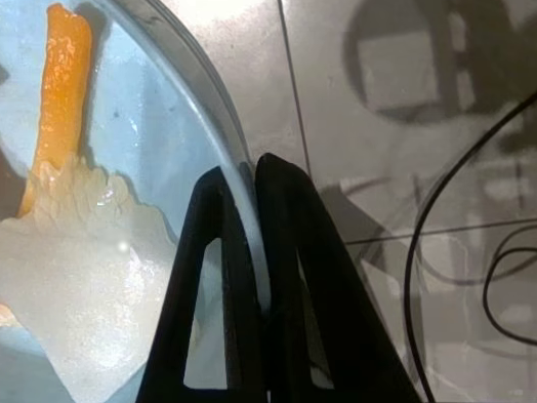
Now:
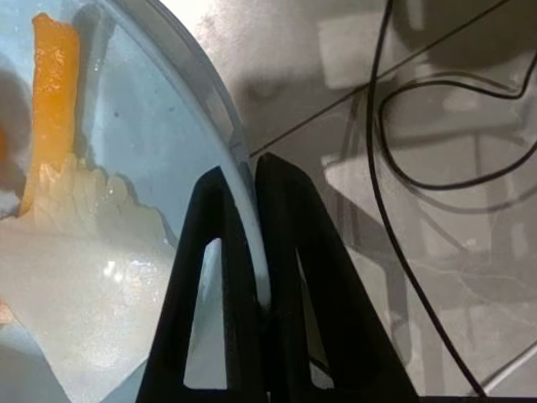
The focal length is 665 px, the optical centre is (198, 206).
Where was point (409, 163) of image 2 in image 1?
[500, 306]
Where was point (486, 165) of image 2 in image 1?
out of view
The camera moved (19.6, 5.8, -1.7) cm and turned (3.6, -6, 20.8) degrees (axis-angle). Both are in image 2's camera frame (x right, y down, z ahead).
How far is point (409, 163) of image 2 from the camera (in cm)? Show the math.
Same point in image 1: (500, 306)
Lens distortion: small
Without the rotation = (500, 306) rotated by (-3.6, 6, -20.8) degrees = (615, 221)
Shift in x = 615 - 409 = 206 px
Pixels from centre = 615 - 198 = 417 px
Depth = (focal length × move right - pixels from centre × move ahead) / shift = (665 × 19.6 - 417 × (-1.7)) / 206 = (13034 - (-708.9)) / 206 = 13742.9 / 206 = 66.7 cm
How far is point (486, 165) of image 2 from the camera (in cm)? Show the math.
Same point in image 1: out of view, so can't triangulate
Depth ≈ 65.2 cm
